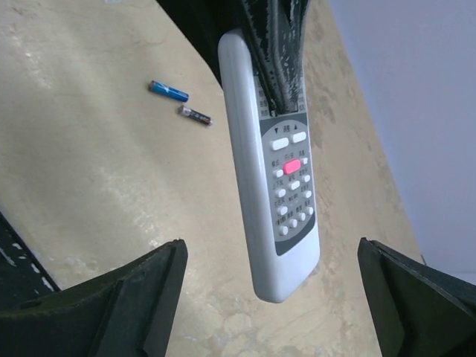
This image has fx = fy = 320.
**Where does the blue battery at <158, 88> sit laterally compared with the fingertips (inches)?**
4.8 in to the left

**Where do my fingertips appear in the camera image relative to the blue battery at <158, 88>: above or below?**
Below

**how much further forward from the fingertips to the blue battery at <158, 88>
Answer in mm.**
About 219 mm

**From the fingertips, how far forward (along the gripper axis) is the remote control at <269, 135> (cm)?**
About 3.2 cm

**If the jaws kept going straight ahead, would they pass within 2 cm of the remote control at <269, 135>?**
No

